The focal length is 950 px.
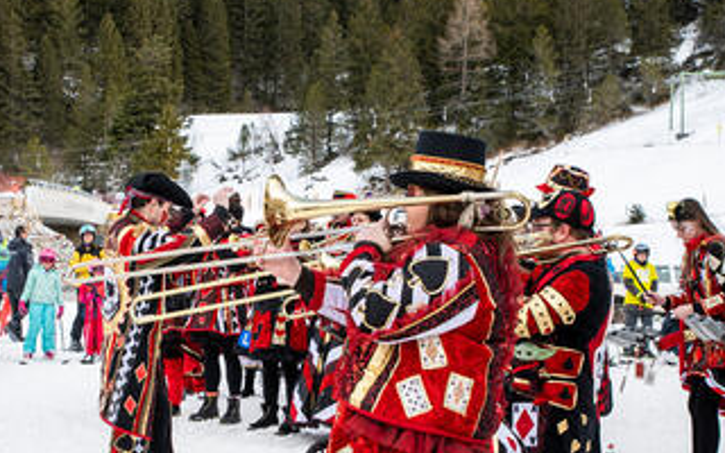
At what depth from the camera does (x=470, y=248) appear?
10.1 feet

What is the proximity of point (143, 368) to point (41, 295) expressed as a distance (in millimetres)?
9571

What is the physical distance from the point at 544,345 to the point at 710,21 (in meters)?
70.4

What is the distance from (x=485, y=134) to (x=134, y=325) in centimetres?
5883

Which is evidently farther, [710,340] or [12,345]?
[12,345]

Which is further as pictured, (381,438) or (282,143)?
(282,143)

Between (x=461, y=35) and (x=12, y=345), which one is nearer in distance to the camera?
(x=12, y=345)

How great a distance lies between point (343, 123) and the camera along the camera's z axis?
63196 mm

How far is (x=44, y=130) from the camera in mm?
65681

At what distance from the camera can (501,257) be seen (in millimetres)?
3193

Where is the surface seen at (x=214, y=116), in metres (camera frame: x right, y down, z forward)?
(-10.90, -8.05, 70.03)

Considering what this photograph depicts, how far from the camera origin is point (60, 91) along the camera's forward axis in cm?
6663

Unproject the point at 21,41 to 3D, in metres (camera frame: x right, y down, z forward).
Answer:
(-24.64, -13.50, 67.70)

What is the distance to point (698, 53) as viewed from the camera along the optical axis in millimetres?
68410

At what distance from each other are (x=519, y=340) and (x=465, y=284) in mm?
1590

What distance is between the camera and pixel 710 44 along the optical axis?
68.6 metres

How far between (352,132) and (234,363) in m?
52.8

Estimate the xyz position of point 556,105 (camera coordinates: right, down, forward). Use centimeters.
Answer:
(1143, -718, 6153)

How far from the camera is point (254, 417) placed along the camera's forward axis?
9677 millimetres

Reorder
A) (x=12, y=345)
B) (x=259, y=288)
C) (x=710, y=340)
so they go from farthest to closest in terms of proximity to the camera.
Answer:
(x=12, y=345), (x=259, y=288), (x=710, y=340)

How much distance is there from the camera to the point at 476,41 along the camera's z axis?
222ft

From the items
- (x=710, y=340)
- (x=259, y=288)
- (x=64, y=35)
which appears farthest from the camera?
(x=64, y=35)

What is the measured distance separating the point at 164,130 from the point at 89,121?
8.77 metres
